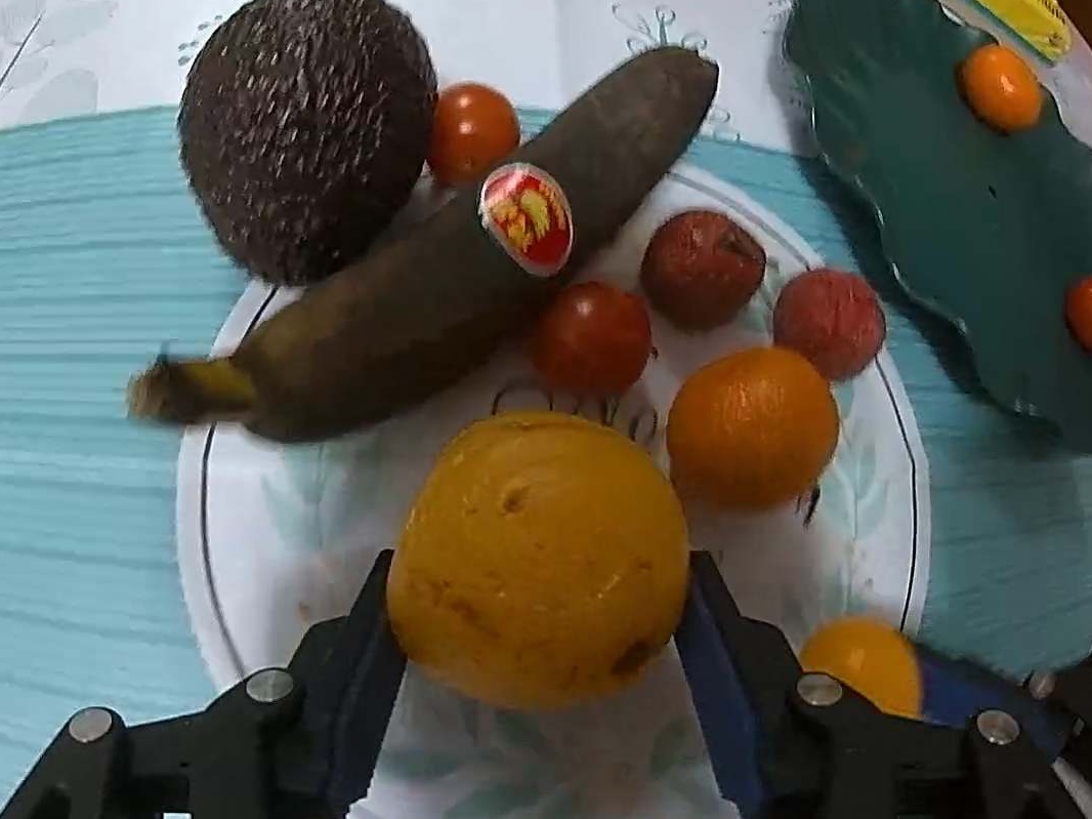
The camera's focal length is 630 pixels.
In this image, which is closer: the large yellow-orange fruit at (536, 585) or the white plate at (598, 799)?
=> The large yellow-orange fruit.
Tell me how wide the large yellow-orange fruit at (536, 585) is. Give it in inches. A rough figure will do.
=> 2 inches.
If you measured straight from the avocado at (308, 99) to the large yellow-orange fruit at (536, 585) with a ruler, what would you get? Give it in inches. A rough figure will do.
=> 4 inches.
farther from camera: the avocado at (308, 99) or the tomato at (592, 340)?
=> The tomato.
